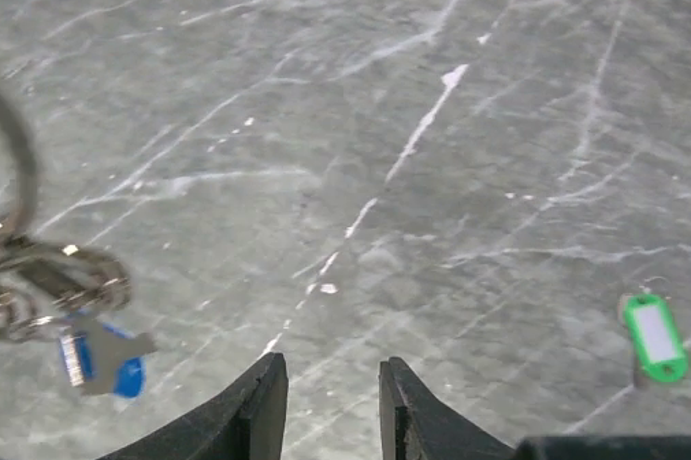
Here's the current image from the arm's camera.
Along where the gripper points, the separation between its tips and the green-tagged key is 9.7 cm.
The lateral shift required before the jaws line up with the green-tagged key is 16.1 cm to the right.
